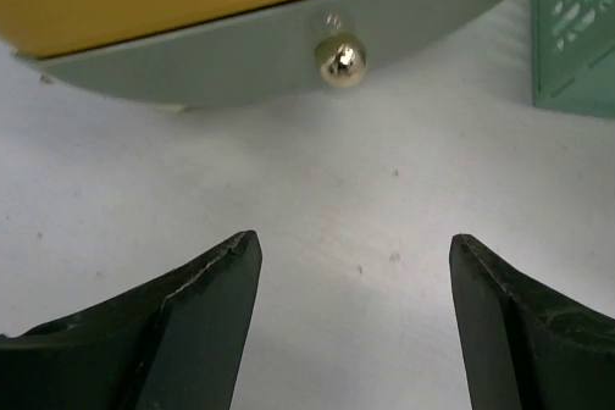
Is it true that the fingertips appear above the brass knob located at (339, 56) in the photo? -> No
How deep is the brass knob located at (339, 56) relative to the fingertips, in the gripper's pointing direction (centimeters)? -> About 7 cm
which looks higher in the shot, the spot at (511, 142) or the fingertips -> The spot at (511, 142)
